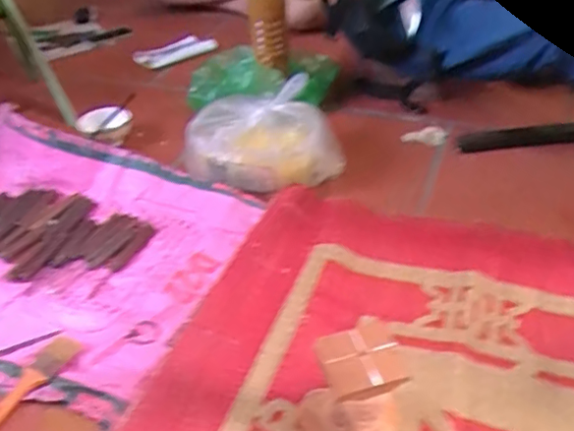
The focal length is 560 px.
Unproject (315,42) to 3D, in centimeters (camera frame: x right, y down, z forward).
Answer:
(7.4, -44.1, 142.7)

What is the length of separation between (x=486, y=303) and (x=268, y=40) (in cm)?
70.1

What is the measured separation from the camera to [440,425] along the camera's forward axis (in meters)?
0.669

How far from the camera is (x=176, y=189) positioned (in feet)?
3.306

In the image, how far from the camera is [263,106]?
3.377 feet

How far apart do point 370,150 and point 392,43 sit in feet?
0.831

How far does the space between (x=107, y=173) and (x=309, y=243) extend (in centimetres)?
41.7

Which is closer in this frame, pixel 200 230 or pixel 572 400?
pixel 572 400

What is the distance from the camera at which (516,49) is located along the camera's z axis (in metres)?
1.007

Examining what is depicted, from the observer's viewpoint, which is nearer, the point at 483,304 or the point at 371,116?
the point at 483,304

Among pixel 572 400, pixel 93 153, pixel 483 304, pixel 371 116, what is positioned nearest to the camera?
pixel 572 400

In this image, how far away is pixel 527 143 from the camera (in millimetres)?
1090

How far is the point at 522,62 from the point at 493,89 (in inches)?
8.41

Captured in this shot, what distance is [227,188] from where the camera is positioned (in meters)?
1.006

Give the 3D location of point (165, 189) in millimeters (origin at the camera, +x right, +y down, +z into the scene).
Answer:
(-219, -47, 1006)

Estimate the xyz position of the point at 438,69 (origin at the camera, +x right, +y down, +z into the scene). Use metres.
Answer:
(0.301, -0.289, 1.106)

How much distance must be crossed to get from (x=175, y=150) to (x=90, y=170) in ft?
0.735

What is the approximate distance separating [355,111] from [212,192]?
1.267 feet

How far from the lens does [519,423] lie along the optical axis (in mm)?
671

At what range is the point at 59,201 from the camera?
3.427 feet

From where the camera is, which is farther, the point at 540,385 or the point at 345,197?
the point at 345,197

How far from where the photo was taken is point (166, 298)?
837 millimetres

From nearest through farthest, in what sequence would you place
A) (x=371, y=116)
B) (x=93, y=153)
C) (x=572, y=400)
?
(x=572, y=400)
(x=93, y=153)
(x=371, y=116)
